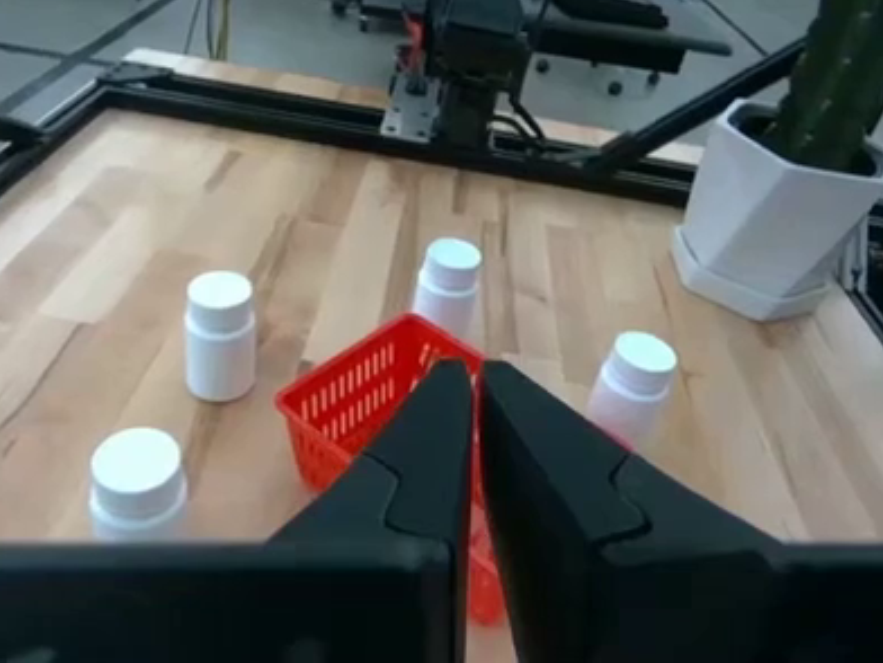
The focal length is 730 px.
Query: If this photo were rotated a quarter turn clockwise, which part would the bottle at (140, 483) end up in, bottom or top?
Result: Top
Query: When handing tools across in bottom-to-top image order, which of the bottle at (140, 483) or the cap at (219, 289) passes over first?
Result: The bottle
Query: To slide the bottle at (140, 483) to the nearest side edge of the photo, which way should it move, right or left?
Result: Left
